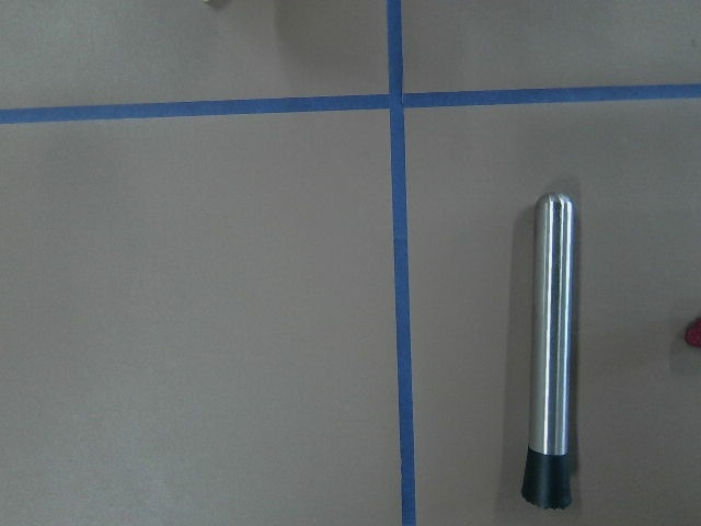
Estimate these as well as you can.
Measured from the camera, pixel (472, 256) is 14 inches away.
Measured from the camera, pixel (576, 461) is 14 inches away.
Measured from the camera, pixel (267, 262) is 14 inches away.
Measured from the camera, pixel (560, 375) is 13 inches away.
Measured from the camera, pixel (667, 354) is 14 inches away.
Measured from the camera, pixel (266, 22) is 14 inches away.
The estimated depth of pixel (153, 143) from the camera is 14 inches.
